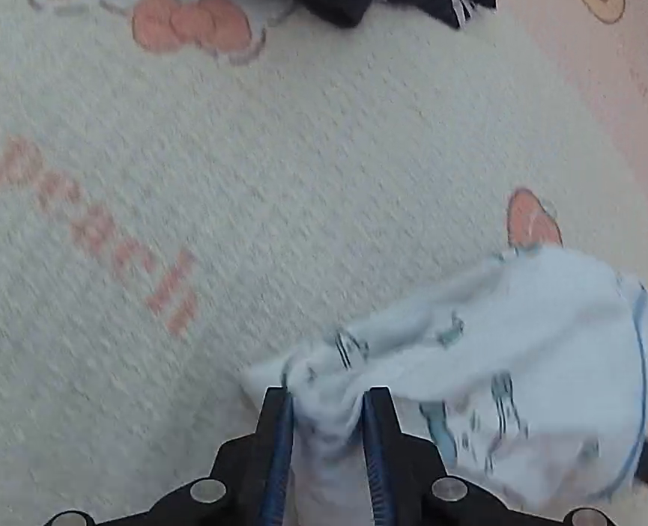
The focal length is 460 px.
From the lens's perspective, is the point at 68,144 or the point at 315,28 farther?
the point at 315,28

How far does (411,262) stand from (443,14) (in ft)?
0.55

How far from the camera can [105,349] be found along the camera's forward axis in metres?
0.15

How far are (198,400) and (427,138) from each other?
0.570ft

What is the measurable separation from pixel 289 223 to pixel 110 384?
0.314 ft

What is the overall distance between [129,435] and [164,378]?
0.96 inches

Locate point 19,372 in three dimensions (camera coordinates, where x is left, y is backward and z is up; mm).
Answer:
(106, -132, -37)

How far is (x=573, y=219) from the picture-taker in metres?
0.29

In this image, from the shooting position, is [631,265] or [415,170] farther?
[631,265]

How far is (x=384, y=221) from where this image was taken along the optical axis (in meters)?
0.21

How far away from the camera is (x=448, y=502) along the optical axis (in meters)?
0.08

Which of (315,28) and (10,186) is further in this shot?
(315,28)

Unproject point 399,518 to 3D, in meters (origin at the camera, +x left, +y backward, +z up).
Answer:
(-0.015, -0.078, -0.048)

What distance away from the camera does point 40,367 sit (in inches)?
5.36

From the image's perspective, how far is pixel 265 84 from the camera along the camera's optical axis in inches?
7.85

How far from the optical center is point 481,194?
9.84 inches

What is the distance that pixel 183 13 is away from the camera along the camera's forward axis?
0.18 meters

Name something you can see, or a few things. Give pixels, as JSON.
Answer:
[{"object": "pale blue printed garment", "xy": [492, 378]}]
